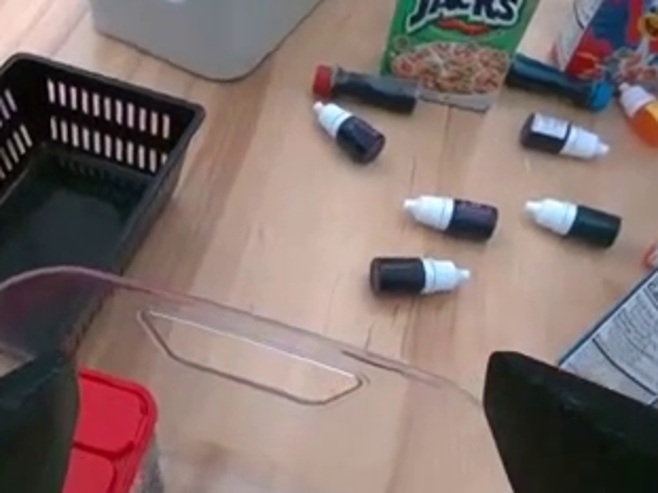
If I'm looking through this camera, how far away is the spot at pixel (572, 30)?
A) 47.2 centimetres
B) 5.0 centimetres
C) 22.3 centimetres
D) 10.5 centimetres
A
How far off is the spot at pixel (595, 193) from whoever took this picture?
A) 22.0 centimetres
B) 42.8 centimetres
B
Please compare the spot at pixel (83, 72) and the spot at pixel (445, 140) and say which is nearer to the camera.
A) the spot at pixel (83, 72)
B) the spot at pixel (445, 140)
A
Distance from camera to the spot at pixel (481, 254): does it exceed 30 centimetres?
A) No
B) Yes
B
